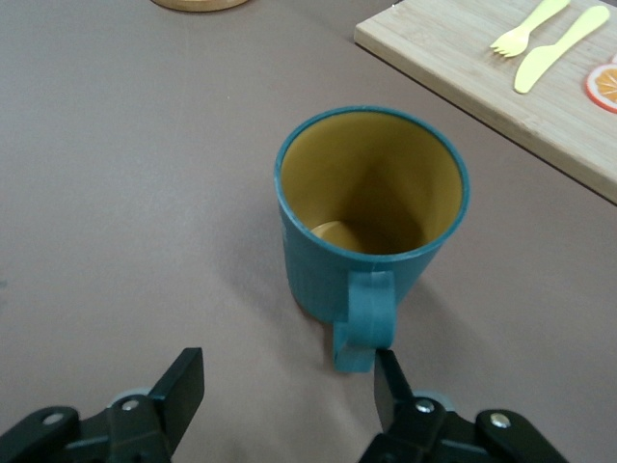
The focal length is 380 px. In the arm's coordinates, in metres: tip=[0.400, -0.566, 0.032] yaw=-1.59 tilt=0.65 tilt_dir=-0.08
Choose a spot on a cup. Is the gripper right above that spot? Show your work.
Cup: at (371, 183)
Spot straight below the gripper: (290, 393)
Error right in the picture ≈ 0.045 m
Error up in the picture ≈ 0.100 m
Picture right, in the arm's axes = (cos(yaw), sin(yaw)) = (cos(-1.59), sin(-1.59)) = (-0.019, -1.000)
Picture up, in the arm's axes = (-sin(yaw), cos(yaw)) = (1.000, -0.019)
Move = error right * picture right + error up * picture up = 0.045 * (-0.019, -1.000) + 0.100 * (1.000, -0.019) = (0.099, -0.047) m
Goal = tip + move = (0.400, -0.566) + (0.099, -0.047) = (0.499, -0.613) m
Distance to move = sqrt(0.099^2 + (-0.047)^2) = 0.110 m
Lined up (within 0.02 m)? 0.110 >= 0.02, so no
